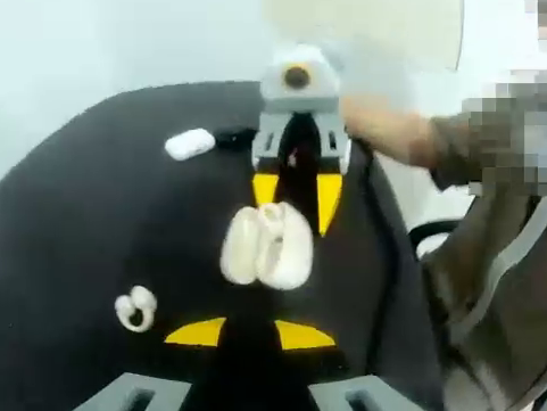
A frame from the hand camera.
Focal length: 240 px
### Of point 381,261 and the loose earphone at pixel 134,310, is the latter farther from the camera?
no

### Give me the range from the camera to point 317,342. Measure in meters.
roughly 0.082 metres

### What's the z-distance of point 177,140 from the camera? Measure in meters.
roughly 0.265 metres

### I'd like the distance from the camera to point 394,321. Measure in meters.
roughly 0.136 metres

### Not the pixel distance, the real one: how far is point 292,363 from the loose earphone at pixel 134,310? Measure in meters.
roughly 0.116 metres

### What distance separates point 143,200 from point 394,321? Measure in meters.
roughly 0.240 metres

### What is the depth value of point 292,363? Measure in meters.
roughly 0.067 metres

